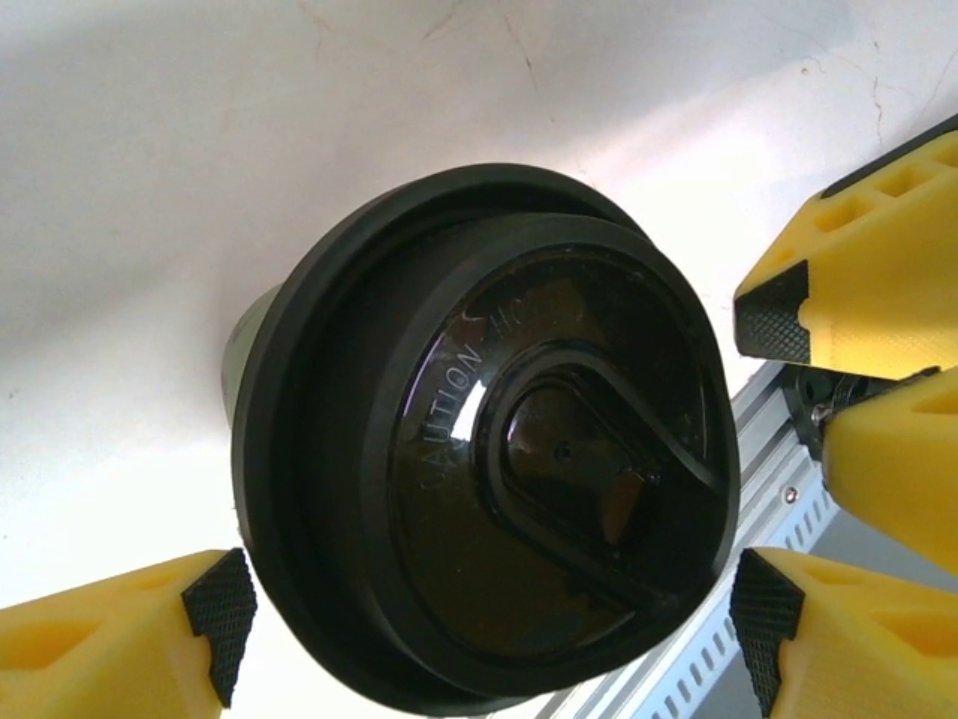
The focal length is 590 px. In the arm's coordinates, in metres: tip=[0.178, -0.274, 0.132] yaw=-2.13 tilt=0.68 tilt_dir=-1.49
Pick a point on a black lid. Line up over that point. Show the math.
Black lid: at (494, 466)
Going straight down, the gripper lands at: (489, 577)
Gap right in the picture ≈ -0.003 m
Gap up in the picture ≈ 0.020 m
Picture right, in the arm's axes = (cos(yaw), sin(yaw)) = (cos(-2.13), sin(-2.13)) = (-0.531, -0.848)
Picture up, in the arm's axes = (-sin(yaw), cos(yaw)) = (0.848, -0.531)
Move = gap right × picture right + gap up × picture up = -0.003 × (-0.531, -0.848) + 0.020 × (0.848, -0.531) = (0.019, -0.008) m
Goal = tip + move = (0.178, -0.274) + (0.019, -0.008) = (0.197, -0.282) m
Distance to move = √(0.019² + (-0.008)²) = 0.021 m
Lined up before the move (within 0.02 m)? 0.021 ≥ 0.02, so no
